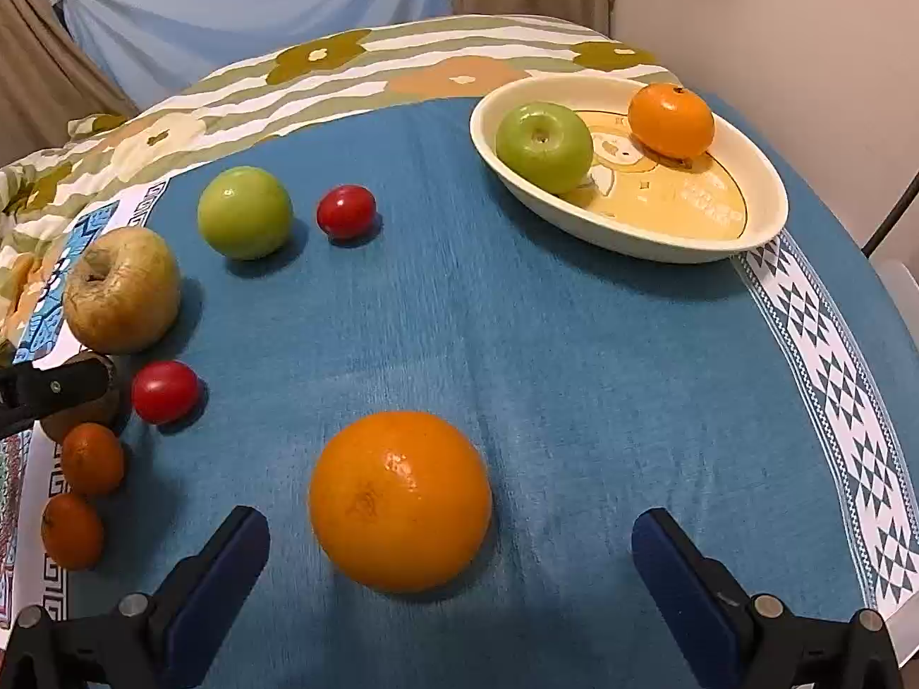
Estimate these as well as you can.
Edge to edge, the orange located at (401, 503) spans 5.5 centimetres.
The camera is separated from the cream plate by 21.3 centimetres.
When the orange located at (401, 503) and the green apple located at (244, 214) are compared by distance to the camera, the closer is the orange.
